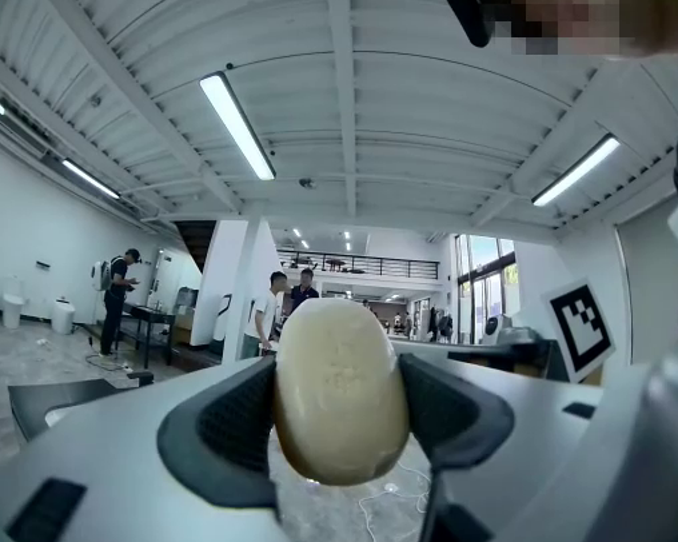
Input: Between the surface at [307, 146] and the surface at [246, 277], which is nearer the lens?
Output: surface at [307, 146]
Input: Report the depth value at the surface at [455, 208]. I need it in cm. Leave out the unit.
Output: 269
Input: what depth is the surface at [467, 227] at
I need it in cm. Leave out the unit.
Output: 278
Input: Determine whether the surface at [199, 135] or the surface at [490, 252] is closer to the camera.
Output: surface at [199, 135]
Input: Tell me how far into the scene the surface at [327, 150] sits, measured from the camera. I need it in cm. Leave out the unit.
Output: 190
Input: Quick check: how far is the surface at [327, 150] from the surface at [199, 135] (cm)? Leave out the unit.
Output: 145
